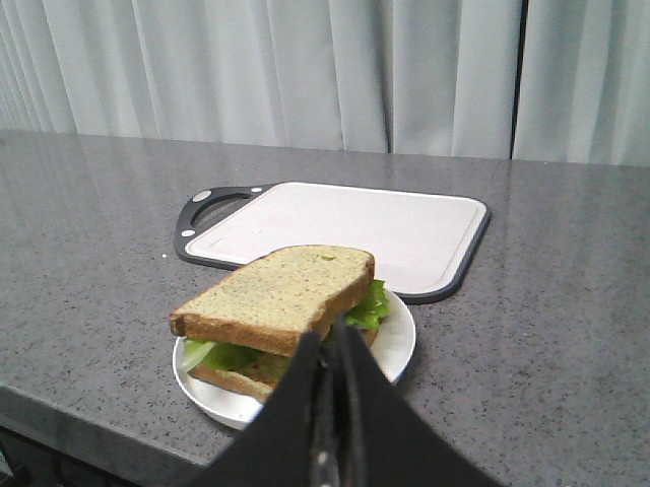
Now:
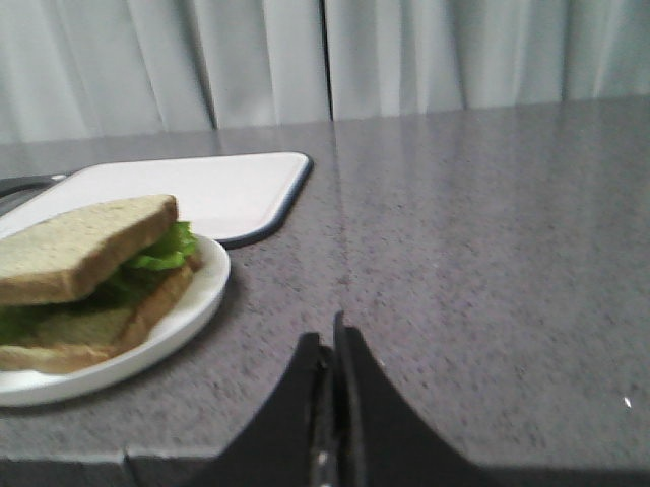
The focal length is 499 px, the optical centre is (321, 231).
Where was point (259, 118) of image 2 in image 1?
[435, 146]
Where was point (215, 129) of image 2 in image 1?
[391, 153]
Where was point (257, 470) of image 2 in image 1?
on the gripper
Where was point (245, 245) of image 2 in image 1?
[424, 303]
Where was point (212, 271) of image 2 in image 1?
[396, 328]
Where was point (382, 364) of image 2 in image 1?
[565, 483]
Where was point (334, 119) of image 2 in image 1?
[514, 157]
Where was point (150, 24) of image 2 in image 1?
[349, 52]
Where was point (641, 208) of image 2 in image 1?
out of view
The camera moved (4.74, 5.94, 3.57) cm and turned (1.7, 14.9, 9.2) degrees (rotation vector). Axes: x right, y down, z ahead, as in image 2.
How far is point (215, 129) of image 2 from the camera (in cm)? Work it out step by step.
In image 1: (391, 153)
Lens distortion: small
With the camera's turn undone = (391, 153) rotated by (-1.7, -14.9, -9.2) degrees = (249, 168)
Parallax in y = 168 - 129 = 39 px
Pixels from centre = 168 - 231 = -63 px
Depth = (focal length · move down - pixels from centre · move ahead) / parallax = (499 · 5.94 - (-63) · 3.57) / 39 = (2964.06 - (-224.91)) / 39 = 3188.97 / 39 = 81.8 cm
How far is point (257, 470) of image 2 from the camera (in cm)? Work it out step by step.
In image 1: it moves with the camera, so can't triangulate
Estimated depth ≈ 6.4 cm
